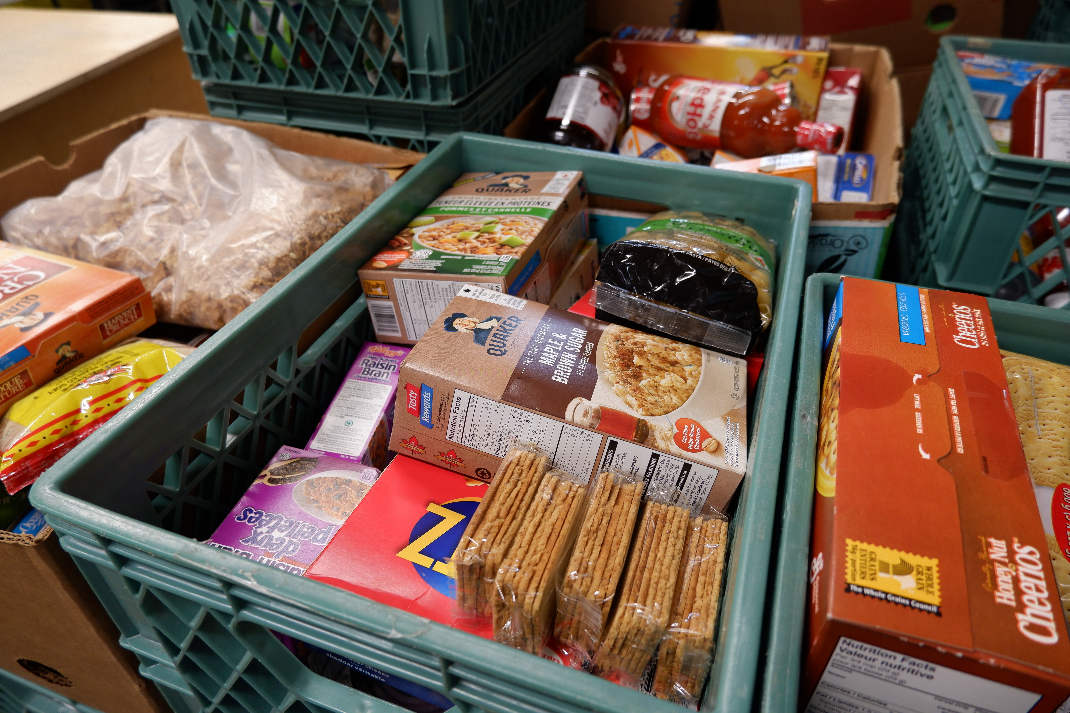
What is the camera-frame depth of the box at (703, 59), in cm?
93.3
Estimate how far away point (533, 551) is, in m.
0.346
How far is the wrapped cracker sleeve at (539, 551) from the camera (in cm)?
35.8
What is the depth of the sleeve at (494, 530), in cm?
36.7
